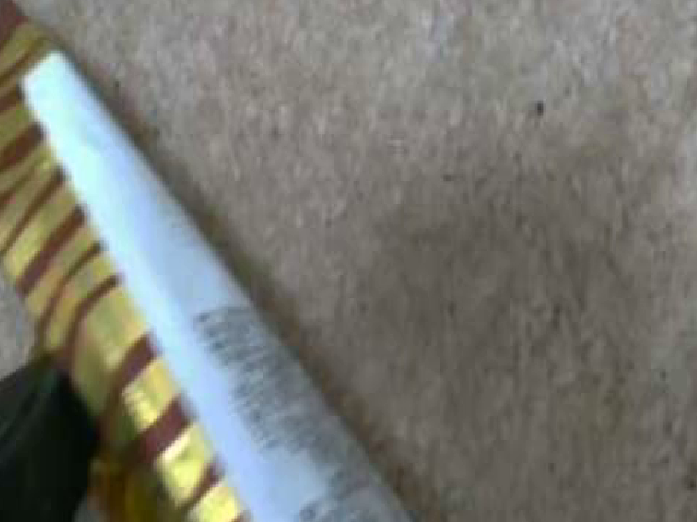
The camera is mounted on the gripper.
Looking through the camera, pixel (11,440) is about 89 mm away.
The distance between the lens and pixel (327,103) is 129 mm.
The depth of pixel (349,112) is 129 mm.
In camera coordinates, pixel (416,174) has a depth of 128 mm.
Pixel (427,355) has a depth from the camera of 126 mm.
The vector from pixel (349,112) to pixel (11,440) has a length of 69 mm.
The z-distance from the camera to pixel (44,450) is 97 mm.
